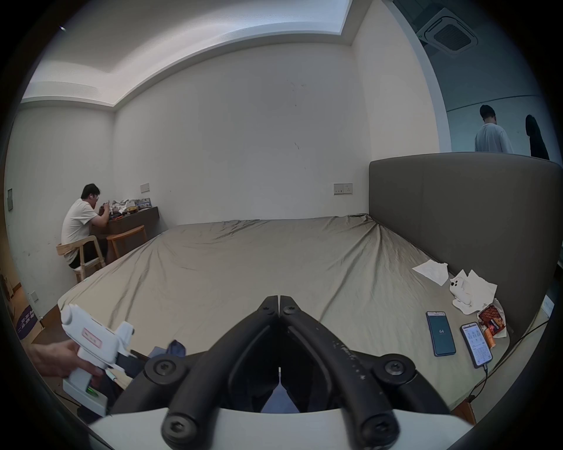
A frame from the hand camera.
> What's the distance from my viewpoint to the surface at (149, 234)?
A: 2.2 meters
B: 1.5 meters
B
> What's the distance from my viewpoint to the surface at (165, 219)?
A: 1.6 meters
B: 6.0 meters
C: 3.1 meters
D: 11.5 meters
A
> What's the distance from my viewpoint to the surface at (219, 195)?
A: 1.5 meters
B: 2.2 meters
A
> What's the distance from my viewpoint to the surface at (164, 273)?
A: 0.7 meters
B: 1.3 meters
A
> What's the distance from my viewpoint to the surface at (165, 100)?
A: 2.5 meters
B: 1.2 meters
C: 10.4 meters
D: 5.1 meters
B
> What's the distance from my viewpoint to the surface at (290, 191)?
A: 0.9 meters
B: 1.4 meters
B
